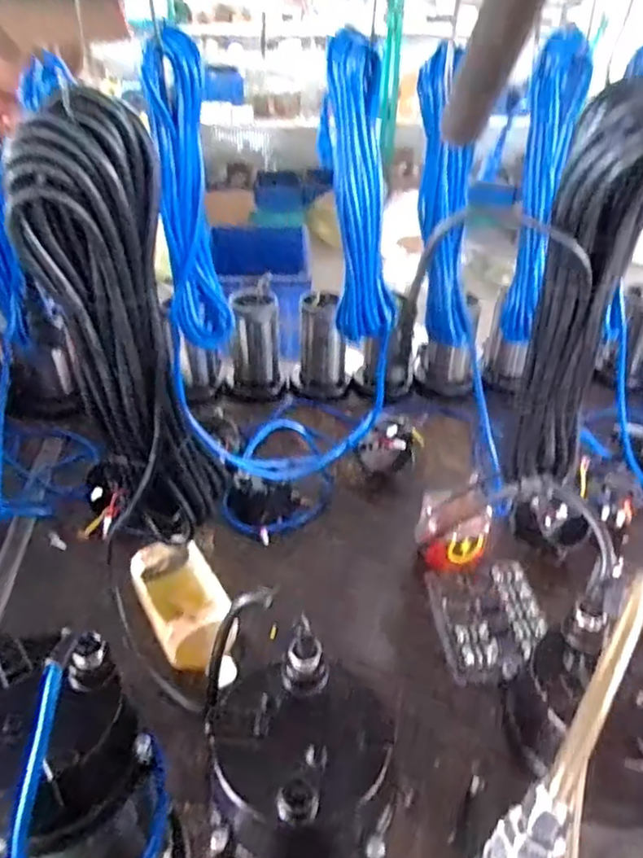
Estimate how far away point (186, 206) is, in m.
0.726
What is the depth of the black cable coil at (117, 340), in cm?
46.6
